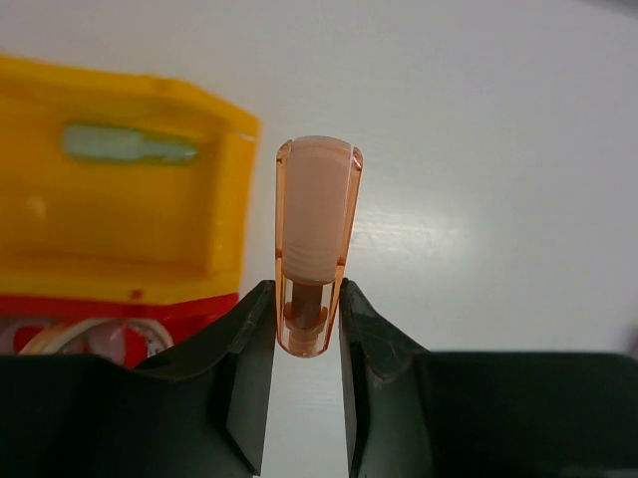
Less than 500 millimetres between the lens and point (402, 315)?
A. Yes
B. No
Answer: A
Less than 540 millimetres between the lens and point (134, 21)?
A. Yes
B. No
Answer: A
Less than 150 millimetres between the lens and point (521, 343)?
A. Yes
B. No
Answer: B
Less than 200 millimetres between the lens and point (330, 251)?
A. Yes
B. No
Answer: A
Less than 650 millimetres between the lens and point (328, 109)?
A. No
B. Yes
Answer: B
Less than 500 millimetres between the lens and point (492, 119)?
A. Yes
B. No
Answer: A
